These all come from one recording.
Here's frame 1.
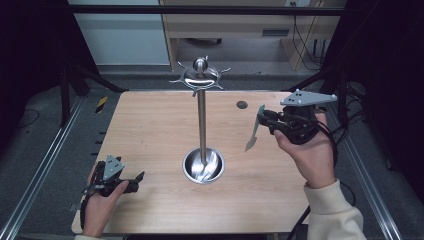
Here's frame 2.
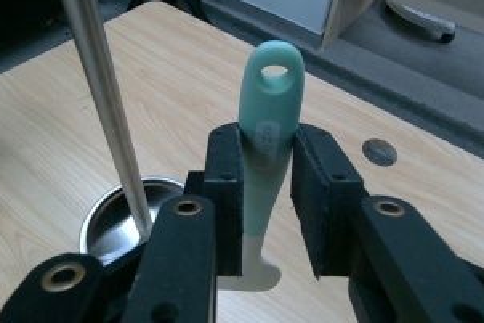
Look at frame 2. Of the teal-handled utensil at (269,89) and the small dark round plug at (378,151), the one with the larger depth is the small dark round plug.
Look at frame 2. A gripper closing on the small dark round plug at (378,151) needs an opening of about 4.9 centimetres.
